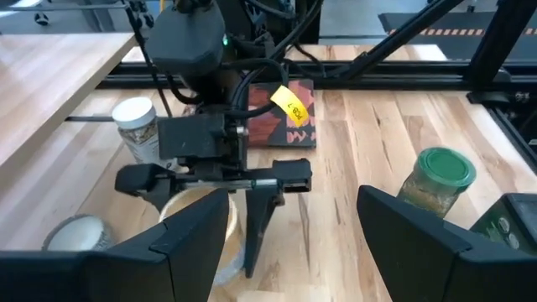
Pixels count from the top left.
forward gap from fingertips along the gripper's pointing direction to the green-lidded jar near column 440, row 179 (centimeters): 10
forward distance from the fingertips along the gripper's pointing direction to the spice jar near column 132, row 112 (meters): 0.20
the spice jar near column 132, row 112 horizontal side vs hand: left
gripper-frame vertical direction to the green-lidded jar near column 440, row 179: down
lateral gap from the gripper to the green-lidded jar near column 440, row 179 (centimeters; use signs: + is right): 13
